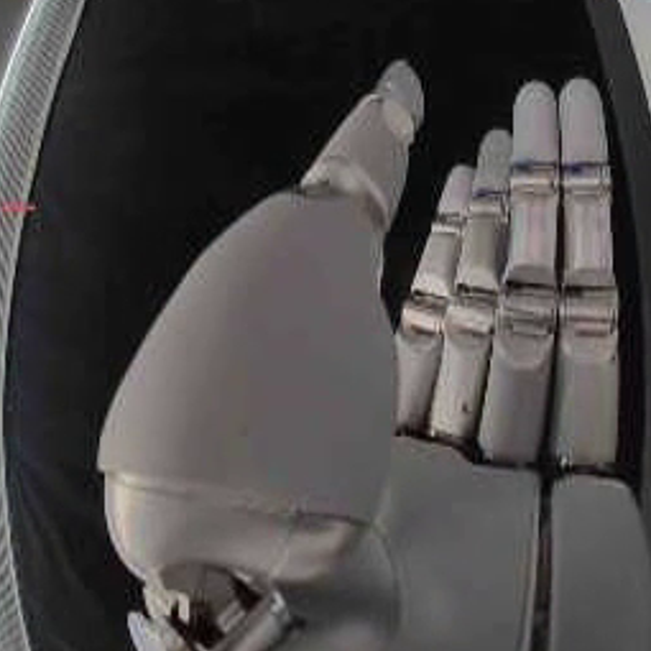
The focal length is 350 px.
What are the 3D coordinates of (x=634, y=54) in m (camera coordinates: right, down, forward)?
(0.209, -0.135, 0.143)

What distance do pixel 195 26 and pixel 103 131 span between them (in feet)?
1.347

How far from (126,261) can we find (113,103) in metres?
0.480

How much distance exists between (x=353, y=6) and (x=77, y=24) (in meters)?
1.402

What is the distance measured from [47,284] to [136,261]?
44.9cm

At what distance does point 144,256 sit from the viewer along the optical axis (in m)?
0.829

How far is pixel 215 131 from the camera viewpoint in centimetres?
78.8

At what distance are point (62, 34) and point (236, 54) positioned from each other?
3.518ft

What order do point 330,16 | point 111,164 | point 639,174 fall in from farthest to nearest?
point 111,164 > point 330,16 > point 639,174

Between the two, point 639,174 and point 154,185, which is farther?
point 154,185

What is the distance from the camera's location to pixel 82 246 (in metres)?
0.910

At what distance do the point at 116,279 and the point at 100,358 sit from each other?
17.9 centimetres

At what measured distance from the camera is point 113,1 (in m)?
1.038

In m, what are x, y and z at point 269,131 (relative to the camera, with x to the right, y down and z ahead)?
(-0.134, -0.351, 0.740)

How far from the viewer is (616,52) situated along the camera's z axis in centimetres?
16.1

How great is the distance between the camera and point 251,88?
2.510ft

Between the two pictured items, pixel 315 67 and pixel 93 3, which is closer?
pixel 315 67

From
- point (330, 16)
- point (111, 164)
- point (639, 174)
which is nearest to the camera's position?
point (639, 174)

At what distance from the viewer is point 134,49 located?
3.077 ft

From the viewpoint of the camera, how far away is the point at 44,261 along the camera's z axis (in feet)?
3.184

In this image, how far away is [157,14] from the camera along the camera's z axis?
36.34 inches

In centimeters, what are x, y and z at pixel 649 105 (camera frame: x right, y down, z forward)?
(20.7, -10.0, 14.0)

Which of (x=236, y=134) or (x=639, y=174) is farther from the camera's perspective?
(x=236, y=134)
